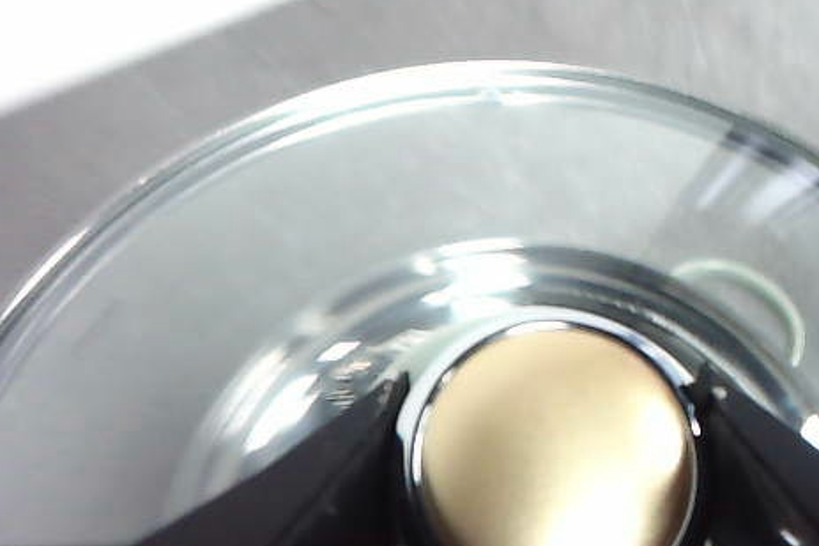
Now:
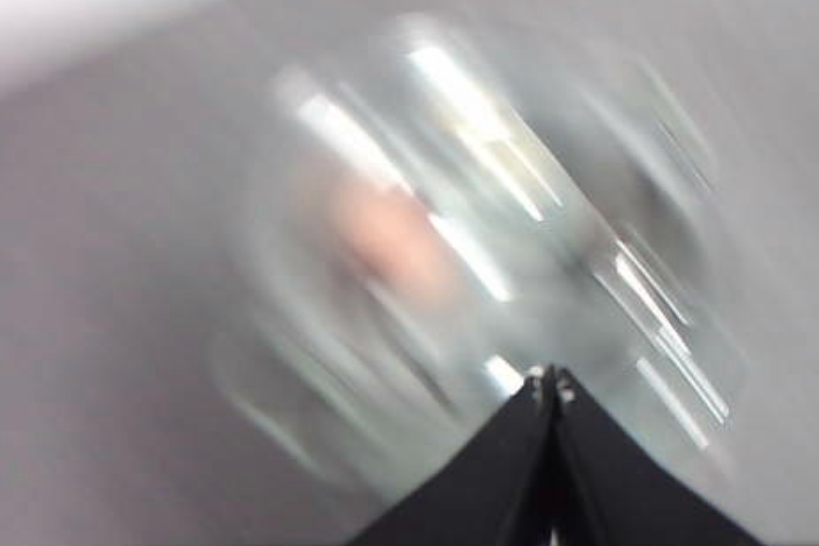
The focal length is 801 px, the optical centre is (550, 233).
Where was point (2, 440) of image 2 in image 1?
out of view
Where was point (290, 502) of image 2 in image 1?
out of view
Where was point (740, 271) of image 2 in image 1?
out of view
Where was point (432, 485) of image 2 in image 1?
on the gripper
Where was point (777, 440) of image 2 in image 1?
out of view
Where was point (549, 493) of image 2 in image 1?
on the gripper
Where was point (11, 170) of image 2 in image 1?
out of view
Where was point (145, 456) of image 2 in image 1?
out of view
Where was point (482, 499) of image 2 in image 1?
on the gripper
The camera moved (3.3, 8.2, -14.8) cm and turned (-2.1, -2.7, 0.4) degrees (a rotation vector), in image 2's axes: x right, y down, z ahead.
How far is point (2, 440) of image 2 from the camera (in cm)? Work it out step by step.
Same point in image 1: out of view, so can't triangulate
Depth ~ 50.5 cm
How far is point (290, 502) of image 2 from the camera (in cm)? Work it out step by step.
Same point in image 1: out of view, so can't triangulate
Depth ~ 48.5 cm
